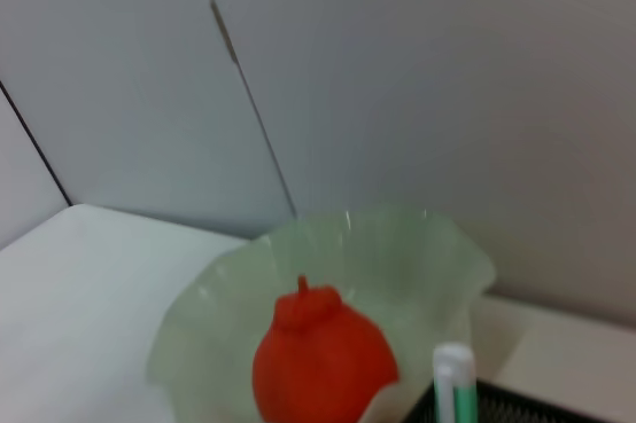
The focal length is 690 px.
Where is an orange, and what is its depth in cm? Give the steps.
Pixel: (320, 365)
Edge pixels: (264, 418), (361, 314)
Span in the image = sqrt((361 - 264)^2 + (418 - 314)^2) = 142 px
Physical span: about 8.3 cm
Distance from the camera = focal length * physical span / span in the image = 690 * 8.3 / 142 = 40.3 cm
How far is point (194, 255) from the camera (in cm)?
65.8
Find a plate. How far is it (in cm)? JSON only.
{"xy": [189, 343], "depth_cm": 46.6}
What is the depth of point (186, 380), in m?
0.443
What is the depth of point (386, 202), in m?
0.507
